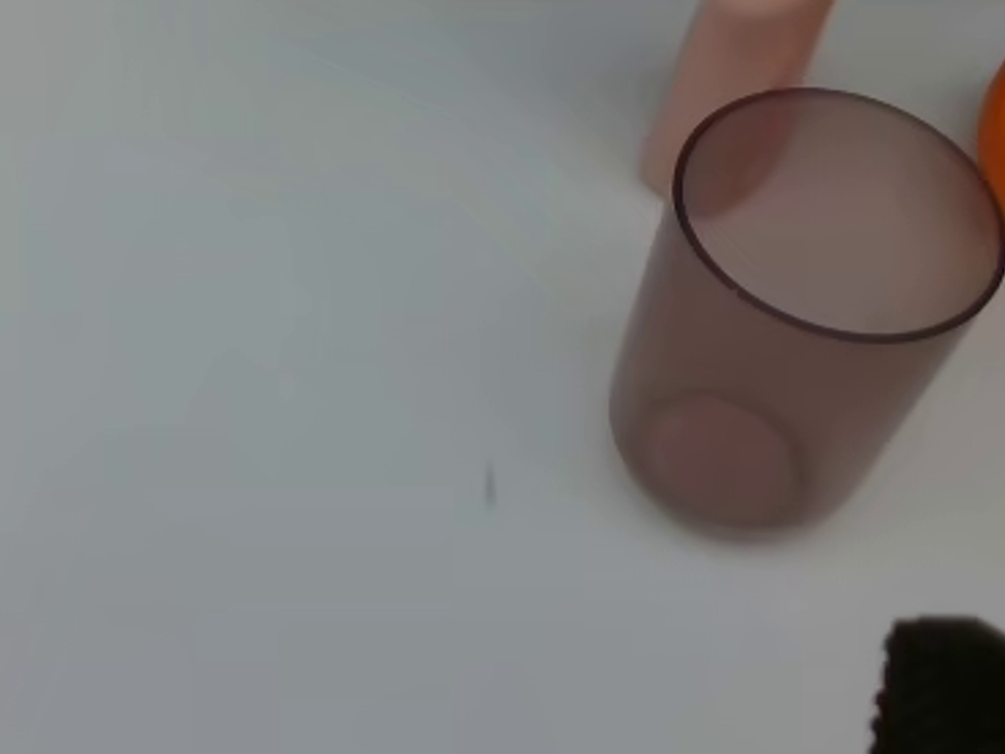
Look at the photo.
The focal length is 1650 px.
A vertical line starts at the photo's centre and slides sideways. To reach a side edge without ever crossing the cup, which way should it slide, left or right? left
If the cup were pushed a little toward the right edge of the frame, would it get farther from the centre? yes
